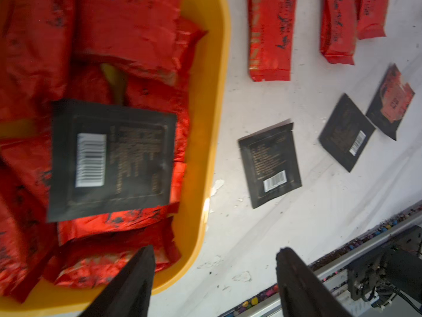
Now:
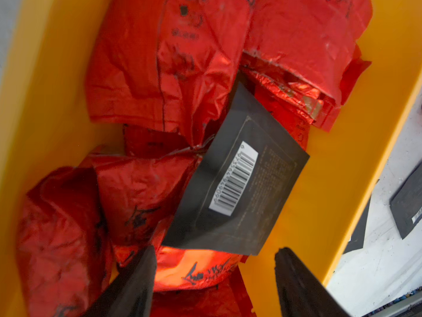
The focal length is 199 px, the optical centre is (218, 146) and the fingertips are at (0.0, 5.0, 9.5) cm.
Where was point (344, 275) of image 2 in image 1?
[295, 214]
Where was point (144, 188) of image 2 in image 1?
[39, 158]
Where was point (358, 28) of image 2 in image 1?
[170, 11]
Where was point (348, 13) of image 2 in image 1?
[151, 5]
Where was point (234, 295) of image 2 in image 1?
[159, 230]
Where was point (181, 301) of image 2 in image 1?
[113, 241]
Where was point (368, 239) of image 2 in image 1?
[309, 178]
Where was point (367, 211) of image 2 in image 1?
[294, 154]
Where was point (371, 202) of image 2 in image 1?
[296, 144]
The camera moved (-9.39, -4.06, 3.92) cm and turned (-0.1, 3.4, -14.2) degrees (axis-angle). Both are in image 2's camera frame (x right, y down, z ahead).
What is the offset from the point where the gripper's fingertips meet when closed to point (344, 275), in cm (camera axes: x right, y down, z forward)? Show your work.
In image 1: (295, 214)
Lens distortion: small
With the camera's turn undone = (295, 214) rotated by (0.1, -3.4, 14.2) degrees = (263, 227)
Disparity in x = 263 - 344 = -81 px
Pixels from centre = 263 - 218 = 45 px
Depth = (focal length · move right - pixels from centre · move ahead) / disparity = (199 · (-9.39) - 45 · 3.92) / (-81) = (-1868.61 - 176.4) / (-81) = -2045.01 / (-81) = 25.2 cm
Right of the camera ≈ 16.1 cm
Down from the camera ≈ 15.3 cm
From the fingertips = (right, down, depth) - fingertips = (16.1, 15.3, 25.2) - (0.0, 5.0, 9.5) = (16.1, 10.3, 15.7) cm
Between the fingers? no
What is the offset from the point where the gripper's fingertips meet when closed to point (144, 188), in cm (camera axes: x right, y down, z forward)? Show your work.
In image 1: (39, 158)
Lens distortion: small
With the camera's turn undone = (39, 158) rotated by (0.1, -3.4, 14.2) degrees = (19, 110)
Disparity in x = 19 - 144 = -125 px
Pixels from centre = 19 - 218 = -199 px
Depth = (focal length · move right - pixels from centre · move ahead) / disparity = (199 · (-9.39) - (-199) · 3.92) / (-125) = (-1868.61 - (-780.08)) / (-125) = -1088.53 / (-125) = 8.7 cm
Right of the camera = (x - centre x) · depth / focal length = (144 - 218) · 8.7 / 199 = -3.2 cm
Down from the camera = (y - centre y) · depth / focal length = (188 - 146) · 8.7 / 199 = 1.8 cm
From the fingertips = (right, down, depth) - fingertips = (-3.2, 1.8, 8.7) - (0.0, 5.0, 9.5) = (-3.2, -3.2, -0.8) cm
Between the fingers? no
